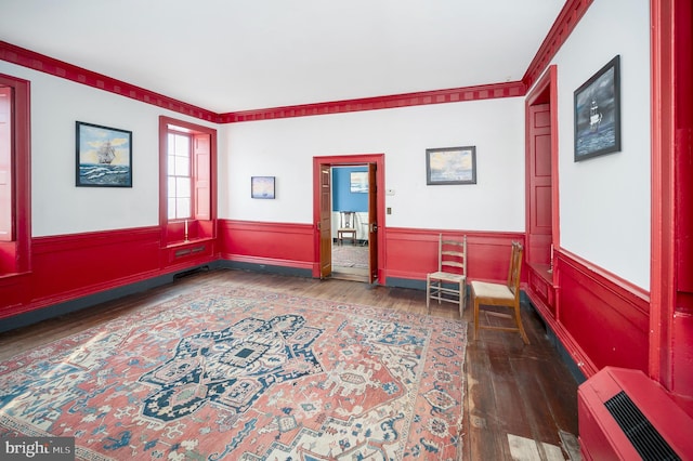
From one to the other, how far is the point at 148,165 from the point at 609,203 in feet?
20.6

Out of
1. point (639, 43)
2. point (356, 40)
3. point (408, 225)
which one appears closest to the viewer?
point (639, 43)

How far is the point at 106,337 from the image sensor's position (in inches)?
140

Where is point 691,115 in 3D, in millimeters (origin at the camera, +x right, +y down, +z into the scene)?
(1603, -536, 1466)

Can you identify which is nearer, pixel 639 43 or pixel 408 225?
pixel 639 43

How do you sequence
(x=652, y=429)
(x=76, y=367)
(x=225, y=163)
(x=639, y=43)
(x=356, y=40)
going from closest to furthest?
(x=652, y=429) → (x=639, y=43) → (x=76, y=367) → (x=356, y=40) → (x=225, y=163)

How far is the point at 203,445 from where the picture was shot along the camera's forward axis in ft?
6.52

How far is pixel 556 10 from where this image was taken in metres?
3.03

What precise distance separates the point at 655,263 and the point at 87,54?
19.4 ft

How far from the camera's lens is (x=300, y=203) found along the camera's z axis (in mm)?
6375

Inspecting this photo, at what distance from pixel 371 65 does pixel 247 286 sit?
13.4 feet

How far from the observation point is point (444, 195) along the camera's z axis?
530cm

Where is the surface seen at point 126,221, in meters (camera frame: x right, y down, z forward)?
(-3.62, -0.15, 5.18)

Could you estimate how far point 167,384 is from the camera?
265 centimetres

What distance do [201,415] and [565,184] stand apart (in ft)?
12.4

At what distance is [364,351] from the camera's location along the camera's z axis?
3238mm

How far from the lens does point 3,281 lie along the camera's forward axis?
12.1 ft

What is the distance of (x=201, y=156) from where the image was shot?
676 centimetres

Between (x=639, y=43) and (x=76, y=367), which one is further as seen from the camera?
(x=76, y=367)

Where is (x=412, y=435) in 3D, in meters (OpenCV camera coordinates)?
(0.43, 1.35, 2.07)

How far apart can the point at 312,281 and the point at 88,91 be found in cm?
454

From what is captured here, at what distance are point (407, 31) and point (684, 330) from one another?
11.1ft
